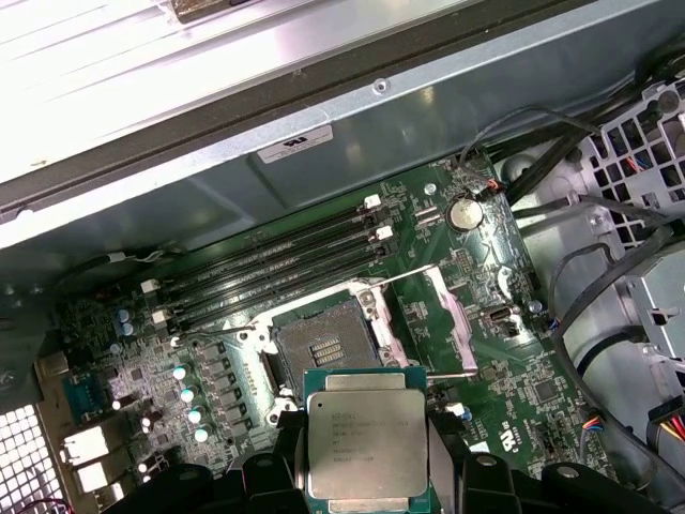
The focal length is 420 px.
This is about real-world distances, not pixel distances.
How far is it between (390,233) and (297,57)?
0.488 feet

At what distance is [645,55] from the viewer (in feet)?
0.703

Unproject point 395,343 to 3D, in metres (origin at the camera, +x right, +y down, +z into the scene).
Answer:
(0.033, 0.050, 0.261)

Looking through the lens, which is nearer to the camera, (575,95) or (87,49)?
(575,95)

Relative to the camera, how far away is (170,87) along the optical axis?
0.987 feet

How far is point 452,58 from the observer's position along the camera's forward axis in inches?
5.02

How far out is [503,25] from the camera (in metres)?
0.128

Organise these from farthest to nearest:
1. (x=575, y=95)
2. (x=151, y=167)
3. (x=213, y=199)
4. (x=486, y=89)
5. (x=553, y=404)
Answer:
(x=553, y=404) > (x=575, y=95) > (x=213, y=199) > (x=486, y=89) > (x=151, y=167)

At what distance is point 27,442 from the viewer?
225 millimetres

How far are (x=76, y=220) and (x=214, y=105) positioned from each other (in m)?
0.056

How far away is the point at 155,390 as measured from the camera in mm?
273

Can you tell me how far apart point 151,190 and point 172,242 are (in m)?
0.136

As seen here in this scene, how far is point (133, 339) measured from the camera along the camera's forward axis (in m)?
0.275

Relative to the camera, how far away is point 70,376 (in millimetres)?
268

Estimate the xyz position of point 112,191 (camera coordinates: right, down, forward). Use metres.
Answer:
(-0.070, -0.022, 0.127)

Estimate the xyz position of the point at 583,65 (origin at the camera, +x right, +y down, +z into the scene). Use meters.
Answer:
(0.110, -0.090, 0.191)

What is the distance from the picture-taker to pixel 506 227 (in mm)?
273

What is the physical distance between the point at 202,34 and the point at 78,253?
0.620 ft

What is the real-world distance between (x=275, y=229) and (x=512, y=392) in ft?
0.603

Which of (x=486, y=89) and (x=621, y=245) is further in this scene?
(x=621, y=245)

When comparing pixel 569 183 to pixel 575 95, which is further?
pixel 569 183

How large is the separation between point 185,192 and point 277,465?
0.355 feet

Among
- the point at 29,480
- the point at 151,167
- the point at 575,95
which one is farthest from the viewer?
the point at 575,95
